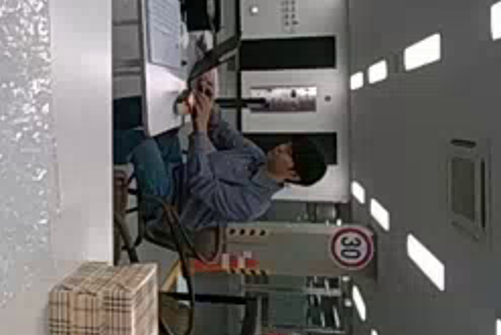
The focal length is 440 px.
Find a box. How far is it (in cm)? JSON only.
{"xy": [104, 297], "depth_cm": 45.8}
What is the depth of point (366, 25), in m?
7.195
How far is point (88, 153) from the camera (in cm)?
58.0
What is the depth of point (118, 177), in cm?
169.3
